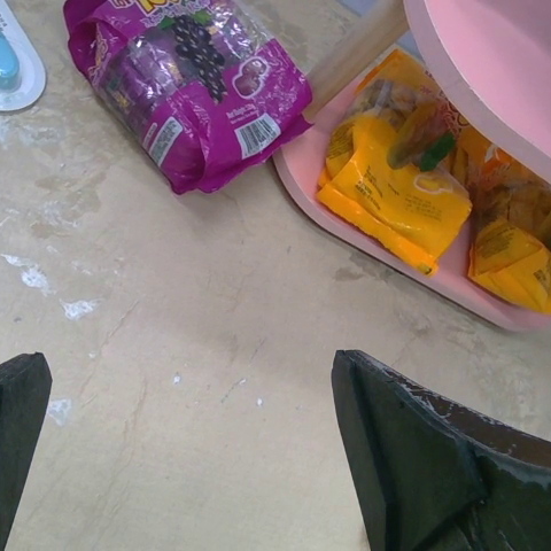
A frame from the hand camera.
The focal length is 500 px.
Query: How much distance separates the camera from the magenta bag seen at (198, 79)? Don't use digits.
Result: Thirty-six centimetres.
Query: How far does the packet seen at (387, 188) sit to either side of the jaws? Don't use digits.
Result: Right: fifteen centimetres.
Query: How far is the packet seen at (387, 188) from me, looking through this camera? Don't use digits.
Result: Forty-one centimetres.
